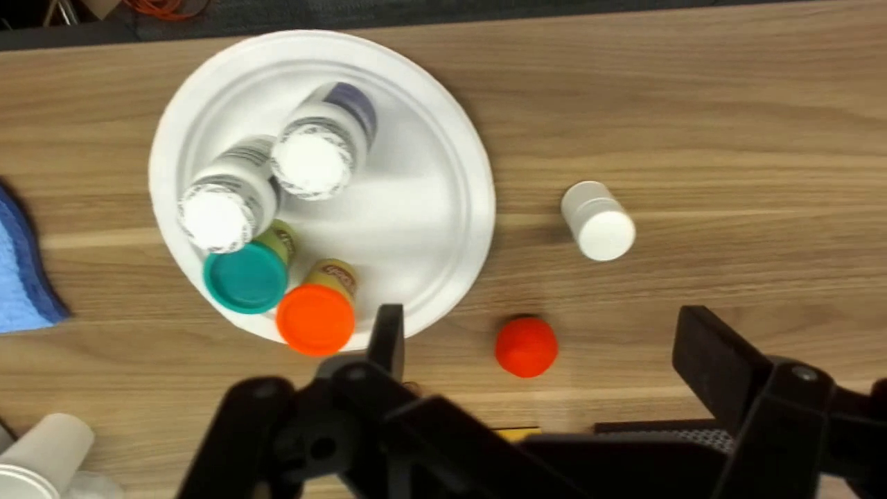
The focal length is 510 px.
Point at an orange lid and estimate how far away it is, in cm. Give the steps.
Location: (315, 312)
Edges: (289, 293), (343, 347)
Size in the image = sqrt((343 - 289)^2 + (347 - 293)^2) = 76 px
Actual size ≈ 5.0 cm
Distance from the camera = focal length * actual size / size in the image = 510 * 5.0 / 76 = 33.6 cm
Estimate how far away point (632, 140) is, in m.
0.33
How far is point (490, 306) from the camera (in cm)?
38.5
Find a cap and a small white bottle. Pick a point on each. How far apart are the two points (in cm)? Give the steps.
Cap: at (524, 342), depth ≈ 35.5 cm
Small white bottle: at (328, 136), depth ≈ 24.0 cm
Gap in the image plane ≈ 16.1 cm
Depth gap = 35.5 - 24.0 = 11.5 cm
Total distance = sqrt(gap in the image plane^2 + depth gap^2) = sqrt(16.1^2 + 11.5^2) = 19.8 cm
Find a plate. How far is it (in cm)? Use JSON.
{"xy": [405, 226], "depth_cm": 35.3}
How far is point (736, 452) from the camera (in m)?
0.08
